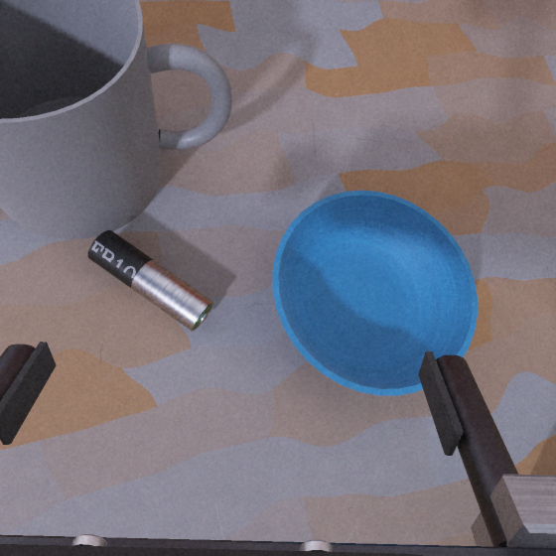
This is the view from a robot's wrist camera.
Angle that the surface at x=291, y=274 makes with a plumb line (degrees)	38
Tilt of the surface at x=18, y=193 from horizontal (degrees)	89
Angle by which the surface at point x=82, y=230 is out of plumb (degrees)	1
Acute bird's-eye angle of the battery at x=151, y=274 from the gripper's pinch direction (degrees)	32
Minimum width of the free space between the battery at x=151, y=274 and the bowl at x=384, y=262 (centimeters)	3
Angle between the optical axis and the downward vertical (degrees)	21
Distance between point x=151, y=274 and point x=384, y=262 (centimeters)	13
